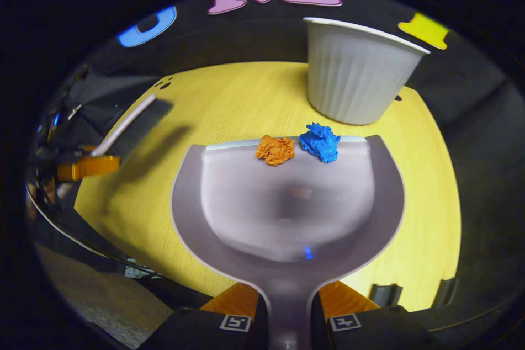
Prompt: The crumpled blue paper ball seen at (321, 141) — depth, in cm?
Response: 17

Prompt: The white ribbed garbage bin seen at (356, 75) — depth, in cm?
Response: 16

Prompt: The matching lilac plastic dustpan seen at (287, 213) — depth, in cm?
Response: 17

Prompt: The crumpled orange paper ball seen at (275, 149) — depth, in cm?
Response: 18

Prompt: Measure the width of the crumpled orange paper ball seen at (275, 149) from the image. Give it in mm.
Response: 39

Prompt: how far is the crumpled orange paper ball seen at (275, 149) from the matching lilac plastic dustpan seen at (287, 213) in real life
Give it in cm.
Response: 7

